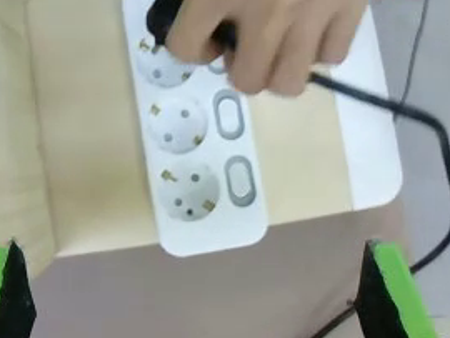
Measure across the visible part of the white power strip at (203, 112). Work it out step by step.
True span ≈ 6.8 cm
Edge pixels: (141, 123), (247, 105)
Apparent span = sqrt((247 - 141)^2 + (123 - 105)^2) = 108 px
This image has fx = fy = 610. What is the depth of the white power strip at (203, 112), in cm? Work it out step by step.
Distance = focal length * true span / apparent span = 610 * 6.8 / 108 = 38.4 cm
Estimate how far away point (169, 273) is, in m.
0.451
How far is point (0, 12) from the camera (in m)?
0.332
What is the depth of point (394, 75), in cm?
141.1
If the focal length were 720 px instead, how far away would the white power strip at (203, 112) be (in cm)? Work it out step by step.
Distance = focal length * true span / apparent span = 720 * 6.8 / 108 = 45.3 cm
